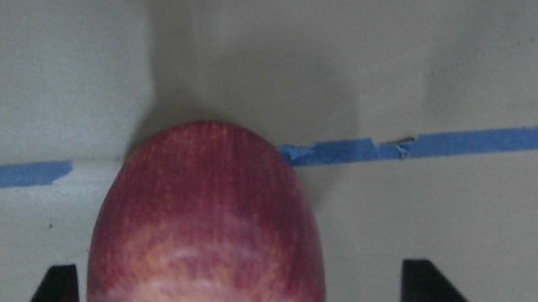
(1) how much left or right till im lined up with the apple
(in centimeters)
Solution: Left by 0.9 centimetres
